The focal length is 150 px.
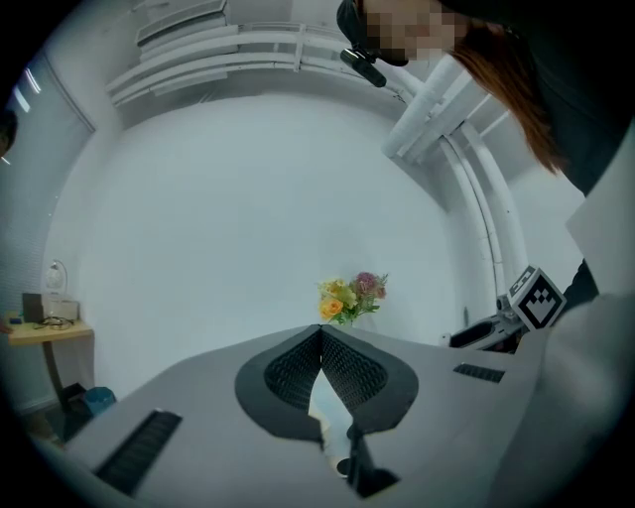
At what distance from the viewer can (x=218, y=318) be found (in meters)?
0.54

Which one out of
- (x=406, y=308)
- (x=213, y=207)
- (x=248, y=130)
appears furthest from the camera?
(x=248, y=130)

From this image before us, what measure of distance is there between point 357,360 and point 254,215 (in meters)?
0.72

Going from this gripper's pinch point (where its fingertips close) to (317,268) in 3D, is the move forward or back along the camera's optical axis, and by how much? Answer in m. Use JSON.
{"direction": "forward", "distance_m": 0.564}

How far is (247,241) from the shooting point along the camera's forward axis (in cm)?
64.0

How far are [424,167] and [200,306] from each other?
6.022 feet

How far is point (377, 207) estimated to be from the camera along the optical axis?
2.708 feet

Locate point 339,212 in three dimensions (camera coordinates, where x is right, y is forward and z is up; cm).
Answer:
(11.4, 76.5, 20.7)

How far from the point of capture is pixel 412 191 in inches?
36.70

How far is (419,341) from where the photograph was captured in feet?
2.26

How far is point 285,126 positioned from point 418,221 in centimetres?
112.1

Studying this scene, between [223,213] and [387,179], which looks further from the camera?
[387,179]

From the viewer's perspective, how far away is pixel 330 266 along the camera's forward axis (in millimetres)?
688

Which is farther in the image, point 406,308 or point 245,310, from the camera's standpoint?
point 406,308

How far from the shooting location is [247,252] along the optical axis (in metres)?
0.63

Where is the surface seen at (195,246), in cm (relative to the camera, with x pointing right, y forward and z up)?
(-56.7, 58.5, 2.7)

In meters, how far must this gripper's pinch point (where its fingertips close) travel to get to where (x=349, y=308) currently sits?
0.34

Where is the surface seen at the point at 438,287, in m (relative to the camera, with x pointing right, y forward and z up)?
(0.766, 0.795, -0.224)

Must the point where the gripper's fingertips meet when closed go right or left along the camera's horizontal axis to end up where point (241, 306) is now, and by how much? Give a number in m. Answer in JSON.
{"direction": "left", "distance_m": 0.330}

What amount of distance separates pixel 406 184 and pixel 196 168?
1.37 metres

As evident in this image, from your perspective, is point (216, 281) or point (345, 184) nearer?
point (216, 281)

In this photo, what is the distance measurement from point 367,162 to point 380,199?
307mm

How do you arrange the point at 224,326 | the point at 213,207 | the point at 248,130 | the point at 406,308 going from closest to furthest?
1. the point at 224,326
2. the point at 213,207
3. the point at 406,308
4. the point at 248,130

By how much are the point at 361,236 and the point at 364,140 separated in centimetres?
82.0

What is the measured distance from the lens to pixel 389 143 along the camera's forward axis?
901 mm

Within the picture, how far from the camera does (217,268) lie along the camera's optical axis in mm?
587

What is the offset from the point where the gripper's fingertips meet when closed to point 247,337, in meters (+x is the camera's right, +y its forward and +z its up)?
(-0.304, 0.437, -0.307)
